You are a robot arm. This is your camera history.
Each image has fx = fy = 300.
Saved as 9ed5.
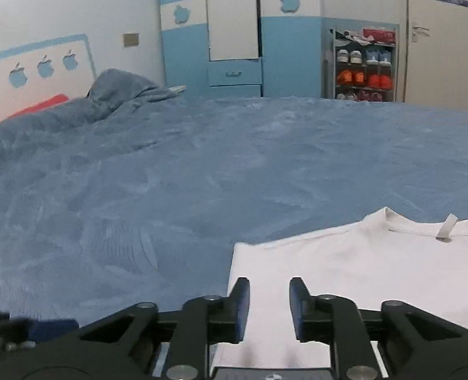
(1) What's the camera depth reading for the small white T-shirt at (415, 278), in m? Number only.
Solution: 0.258
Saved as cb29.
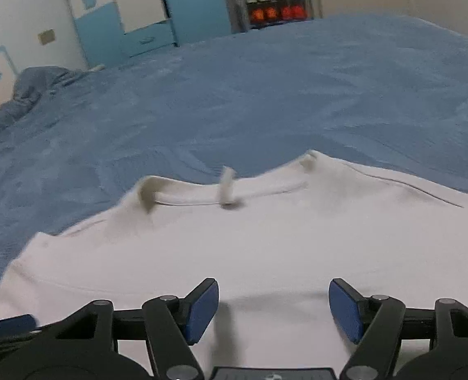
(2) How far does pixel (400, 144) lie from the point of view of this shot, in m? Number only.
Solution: 0.250
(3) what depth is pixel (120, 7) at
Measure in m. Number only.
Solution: 1.737
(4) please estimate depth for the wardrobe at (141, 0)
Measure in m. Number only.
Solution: 1.701
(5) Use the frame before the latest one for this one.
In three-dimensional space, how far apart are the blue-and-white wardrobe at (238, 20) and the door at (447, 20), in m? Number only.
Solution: 1.553
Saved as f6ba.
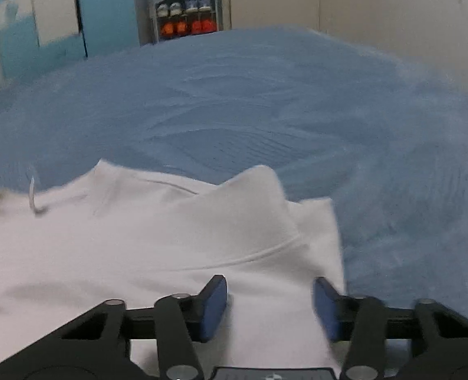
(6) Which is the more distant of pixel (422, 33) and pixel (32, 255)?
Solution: pixel (422, 33)
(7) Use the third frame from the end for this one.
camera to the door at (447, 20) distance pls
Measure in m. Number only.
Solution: 1.665
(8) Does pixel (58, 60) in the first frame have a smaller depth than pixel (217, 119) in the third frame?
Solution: No
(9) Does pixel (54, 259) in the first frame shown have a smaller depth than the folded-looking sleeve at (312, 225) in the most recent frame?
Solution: No
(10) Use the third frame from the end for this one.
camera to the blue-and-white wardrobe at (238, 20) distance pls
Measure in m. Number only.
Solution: 1.761
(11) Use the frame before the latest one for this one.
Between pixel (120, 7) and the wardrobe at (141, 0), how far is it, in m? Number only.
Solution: 0.155
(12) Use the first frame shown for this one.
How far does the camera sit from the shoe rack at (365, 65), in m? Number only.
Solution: 1.937
